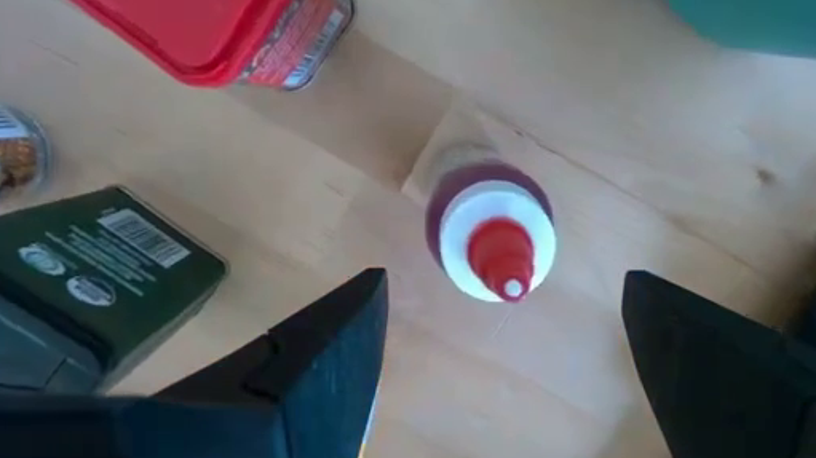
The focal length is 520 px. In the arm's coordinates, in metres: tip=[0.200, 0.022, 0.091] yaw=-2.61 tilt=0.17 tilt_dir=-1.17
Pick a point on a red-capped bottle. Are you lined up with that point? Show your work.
Red-capped bottle: at (491, 233)
Spot straight below the gripper: (512, 292)
Offset right in the picture ≈ -0.004 m
Offset up in the picture ≈ 0.011 m
Picture right, in the arm's axes = (cos(yaw), sin(yaw)) = (cos(-2.61), sin(-2.61)) = (-0.862, -0.507)
Picture up, in the arm's axes = (-sin(yaw), cos(yaw)) = (0.507, -0.862)
Move = offset right × picture right + offset up × picture up = -0.004 × (-0.862, -0.507) + 0.011 × (0.507, -0.862) = (0.009, -0.007) m
Goal = tip + move = (0.200, 0.022) + (0.009, -0.007) = (0.209, 0.015) m
Distance to move = √(0.009² + (-0.007)²) = 0.011 m
Lined up (within 0.02 m)? 0.011 < 0.02, so yes
